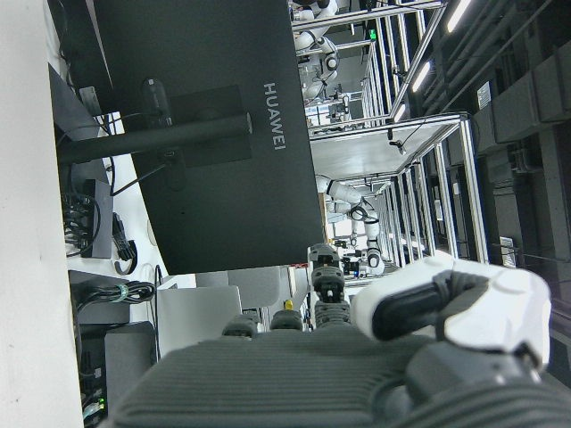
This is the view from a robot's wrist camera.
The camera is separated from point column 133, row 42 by 68.7 cm.
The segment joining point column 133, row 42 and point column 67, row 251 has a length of 35.9 cm.
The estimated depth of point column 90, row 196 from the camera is 69.3 cm.
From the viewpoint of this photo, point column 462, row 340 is 7.9 cm away.
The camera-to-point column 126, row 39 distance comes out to 68.8 cm.
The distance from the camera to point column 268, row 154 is 68.0 cm.
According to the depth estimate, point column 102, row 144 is 62.2 cm from the camera.
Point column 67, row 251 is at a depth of 64.5 cm.
